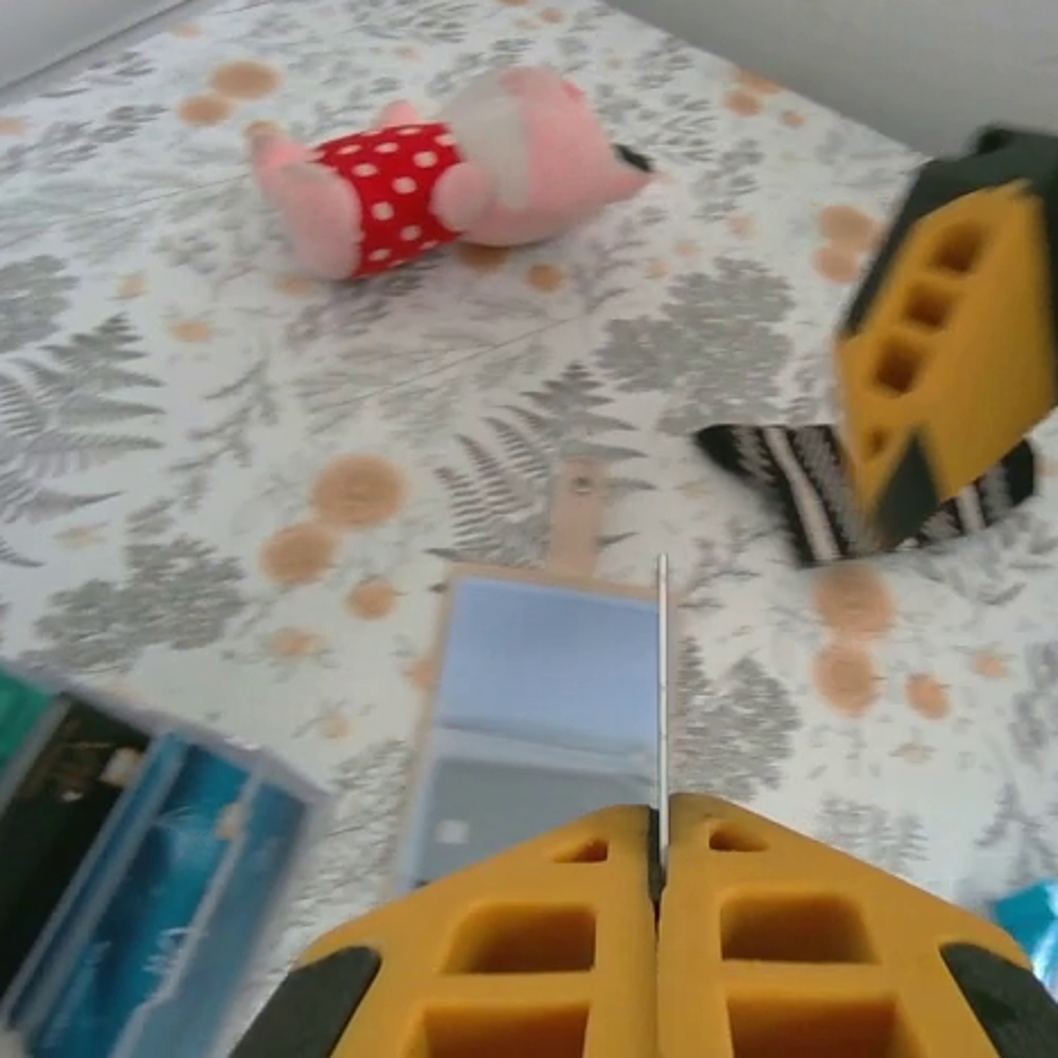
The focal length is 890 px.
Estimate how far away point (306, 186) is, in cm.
42.0
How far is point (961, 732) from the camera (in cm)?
39.7
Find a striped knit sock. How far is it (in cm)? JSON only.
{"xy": [794, 467], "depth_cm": 44.1}
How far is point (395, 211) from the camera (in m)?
0.441
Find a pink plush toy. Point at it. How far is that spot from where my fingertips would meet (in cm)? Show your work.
Where the fingertips would meet: pixel (658, 846), depth ≈ 9.3 cm
Pink plush toy: pixel (517, 161), depth ≈ 45.3 cm
Ahead = object depth − fingertip depth = 45.3 − 9.3 = 36.0 cm
Right of the fingertips ≈ -6.5 cm
Down from the fingertips ≈ -21.5 cm
Straight-line distance = √(ahead² + right² + down²) = √(36.0² + (-6.5)² + (-21.5)²) = 42.4 cm
